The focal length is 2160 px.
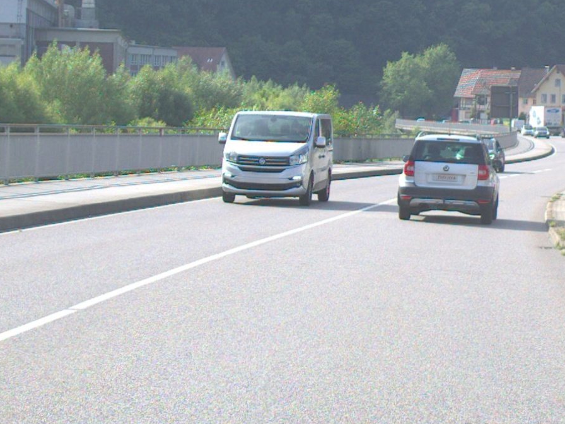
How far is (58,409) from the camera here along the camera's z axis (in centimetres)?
1131

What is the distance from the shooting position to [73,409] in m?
11.3

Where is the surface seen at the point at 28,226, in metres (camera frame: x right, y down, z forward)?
(-3.37, 0.20, 28.67)

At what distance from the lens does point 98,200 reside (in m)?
35.9

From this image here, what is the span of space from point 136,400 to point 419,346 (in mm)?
3971

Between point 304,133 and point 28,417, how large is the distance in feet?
114

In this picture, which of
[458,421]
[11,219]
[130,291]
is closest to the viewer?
[458,421]

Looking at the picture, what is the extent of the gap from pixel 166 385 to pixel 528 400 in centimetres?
209

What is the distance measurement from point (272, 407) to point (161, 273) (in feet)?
30.9

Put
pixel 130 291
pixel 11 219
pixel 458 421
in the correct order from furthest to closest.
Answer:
pixel 11 219 → pixel 130 291 → pixel 458 421

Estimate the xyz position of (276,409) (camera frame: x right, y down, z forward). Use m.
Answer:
(-0.03, 1.04, 11.47)

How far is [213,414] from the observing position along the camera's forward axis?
1123 centimetres

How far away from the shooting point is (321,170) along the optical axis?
45264 millimetres

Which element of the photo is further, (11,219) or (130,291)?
(11,219)

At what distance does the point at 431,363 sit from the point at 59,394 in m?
3.23

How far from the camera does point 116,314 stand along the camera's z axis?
55.2 feet

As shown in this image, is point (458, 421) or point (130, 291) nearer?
point (458, 421)

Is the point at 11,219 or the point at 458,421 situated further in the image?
the point at 11,219

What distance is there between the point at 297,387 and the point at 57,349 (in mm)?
2198

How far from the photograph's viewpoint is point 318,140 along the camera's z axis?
45.3 meters

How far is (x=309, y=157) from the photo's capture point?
45.1 meters

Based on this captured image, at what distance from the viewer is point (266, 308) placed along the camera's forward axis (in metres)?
17.8

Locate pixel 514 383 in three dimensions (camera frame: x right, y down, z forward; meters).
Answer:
(1.41, 1.04, 13.14)
